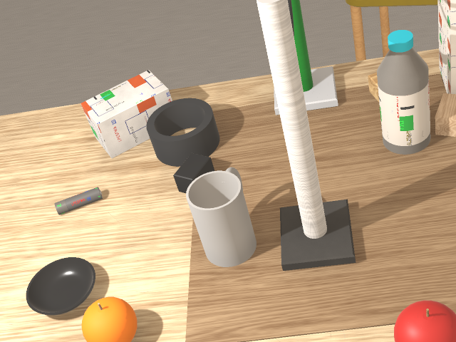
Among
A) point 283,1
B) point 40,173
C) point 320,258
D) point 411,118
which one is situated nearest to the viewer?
point 283,1

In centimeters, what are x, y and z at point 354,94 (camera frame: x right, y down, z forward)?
(19.0, -11.5, 108.6)

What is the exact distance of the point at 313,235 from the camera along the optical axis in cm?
86.6

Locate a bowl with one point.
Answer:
(60, 286)

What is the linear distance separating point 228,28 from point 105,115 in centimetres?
181.9

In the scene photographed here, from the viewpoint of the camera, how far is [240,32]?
9.080 ft

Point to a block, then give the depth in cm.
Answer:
[192, 170], 98.2 cm

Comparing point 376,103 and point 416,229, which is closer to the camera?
point 416,229

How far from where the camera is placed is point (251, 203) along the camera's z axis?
37.77 inches

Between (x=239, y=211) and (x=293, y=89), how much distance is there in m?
0.180

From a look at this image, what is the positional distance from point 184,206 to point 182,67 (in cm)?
174.4

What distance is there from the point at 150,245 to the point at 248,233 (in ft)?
0.481

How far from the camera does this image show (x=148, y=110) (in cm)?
108.5

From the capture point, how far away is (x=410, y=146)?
0.956 m

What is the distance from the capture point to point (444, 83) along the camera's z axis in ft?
3.463

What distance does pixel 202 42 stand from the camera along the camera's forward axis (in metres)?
2.771

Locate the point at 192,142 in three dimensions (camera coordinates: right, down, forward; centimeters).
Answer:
(-5.1, -4.0, 102.0)

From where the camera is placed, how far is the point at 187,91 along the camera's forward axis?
1.187 metres

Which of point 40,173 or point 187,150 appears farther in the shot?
point 40,173
